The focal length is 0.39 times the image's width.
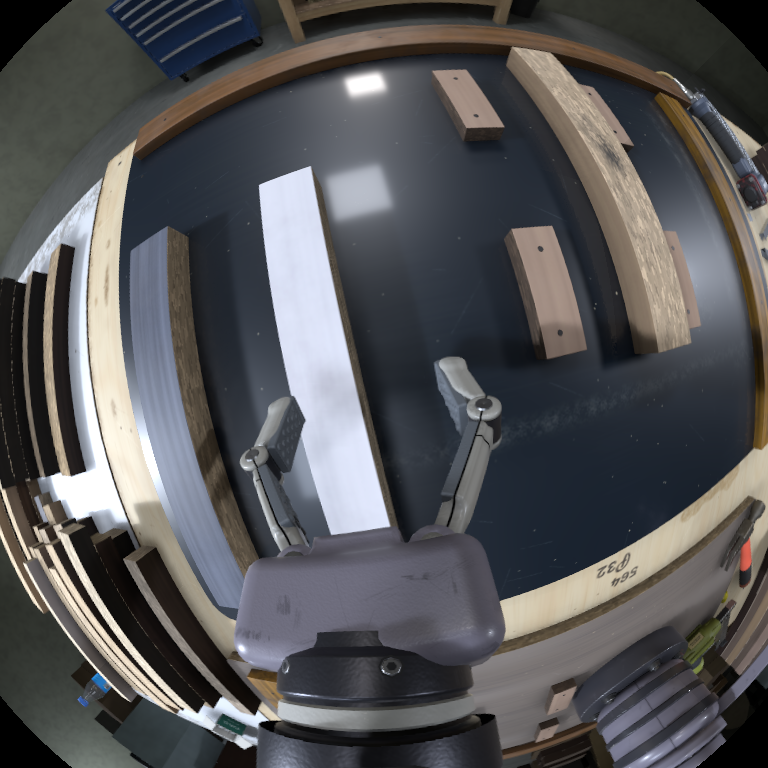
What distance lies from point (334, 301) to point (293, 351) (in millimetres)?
38

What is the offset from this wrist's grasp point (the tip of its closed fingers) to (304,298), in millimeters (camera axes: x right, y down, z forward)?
(-39, -59, 39)

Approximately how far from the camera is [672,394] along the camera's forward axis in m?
0.179

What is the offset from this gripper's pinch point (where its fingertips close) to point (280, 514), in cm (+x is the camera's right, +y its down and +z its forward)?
(-2.2, 2.9, -5.2)

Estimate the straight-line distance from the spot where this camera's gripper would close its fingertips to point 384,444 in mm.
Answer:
78

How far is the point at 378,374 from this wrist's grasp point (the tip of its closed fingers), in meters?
0.070

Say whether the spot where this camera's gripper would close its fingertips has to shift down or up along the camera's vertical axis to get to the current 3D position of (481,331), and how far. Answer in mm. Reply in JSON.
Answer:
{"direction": "up", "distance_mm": 44}

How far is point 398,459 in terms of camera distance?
7.86 inches

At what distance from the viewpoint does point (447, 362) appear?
0.124m

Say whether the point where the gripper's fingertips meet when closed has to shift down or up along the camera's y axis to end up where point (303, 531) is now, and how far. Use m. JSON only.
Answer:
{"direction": "down", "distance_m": 0.037}

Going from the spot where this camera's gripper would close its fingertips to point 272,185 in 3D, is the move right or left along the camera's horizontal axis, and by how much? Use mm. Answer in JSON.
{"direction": "left", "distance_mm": 70}

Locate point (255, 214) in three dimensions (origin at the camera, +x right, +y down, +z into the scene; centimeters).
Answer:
(-10.3, -13.6, 19.7)

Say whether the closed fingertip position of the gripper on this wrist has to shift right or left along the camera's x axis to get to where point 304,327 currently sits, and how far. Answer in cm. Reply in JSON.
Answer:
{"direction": "left", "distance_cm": 3.9}

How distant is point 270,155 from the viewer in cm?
19.3

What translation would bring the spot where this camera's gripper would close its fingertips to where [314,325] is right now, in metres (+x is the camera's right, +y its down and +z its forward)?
(-0.033, -0.043, 0.039)

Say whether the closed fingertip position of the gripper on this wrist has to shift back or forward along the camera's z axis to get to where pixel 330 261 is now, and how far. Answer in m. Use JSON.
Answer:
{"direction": "forward", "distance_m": 0.040}

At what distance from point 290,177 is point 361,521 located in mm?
234

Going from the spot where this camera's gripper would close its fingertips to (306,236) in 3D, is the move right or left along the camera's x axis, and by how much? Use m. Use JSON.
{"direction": "left", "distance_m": 0.040}

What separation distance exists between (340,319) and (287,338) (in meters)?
0.034

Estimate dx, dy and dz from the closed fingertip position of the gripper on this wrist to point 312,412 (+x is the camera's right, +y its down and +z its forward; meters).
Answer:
(-0.034, 0.008, 0.042)
